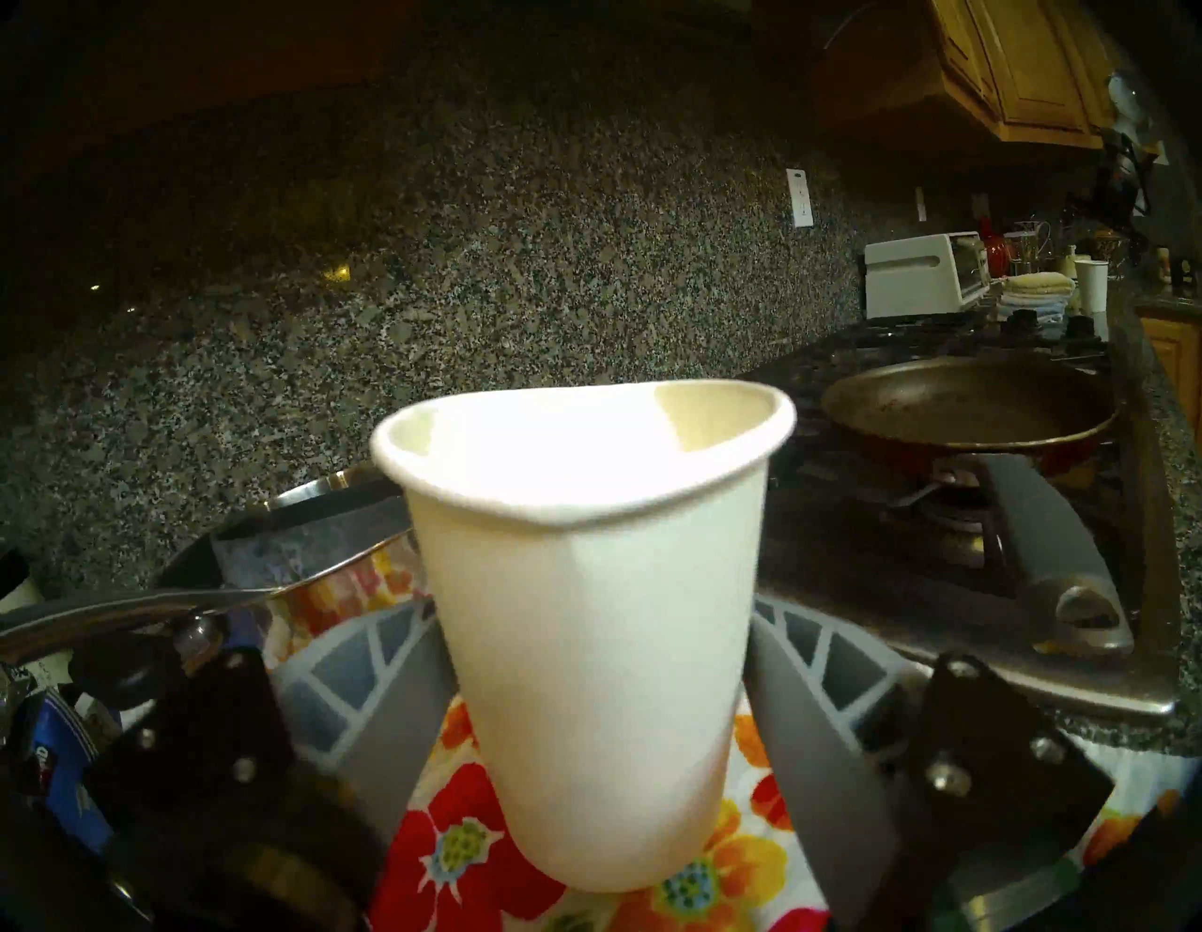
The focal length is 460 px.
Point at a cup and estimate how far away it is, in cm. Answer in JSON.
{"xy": [569, 626], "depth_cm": 6.4}
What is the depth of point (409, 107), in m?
0.410
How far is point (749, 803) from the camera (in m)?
0.152
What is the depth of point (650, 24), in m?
0.562
